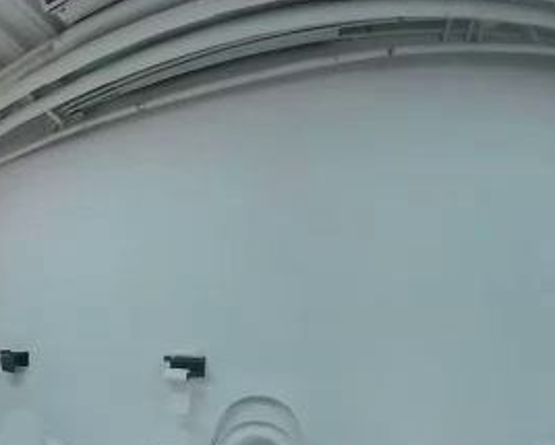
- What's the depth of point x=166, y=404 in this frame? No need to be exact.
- 118 centimetres.
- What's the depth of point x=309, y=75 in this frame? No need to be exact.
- 166 centimetres.
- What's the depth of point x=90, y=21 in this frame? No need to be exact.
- 119 centimetres.
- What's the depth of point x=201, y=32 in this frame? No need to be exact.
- 135 centimetres.
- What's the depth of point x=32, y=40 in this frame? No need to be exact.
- 134 centimetres.
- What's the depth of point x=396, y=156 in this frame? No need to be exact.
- 149 centimetres.
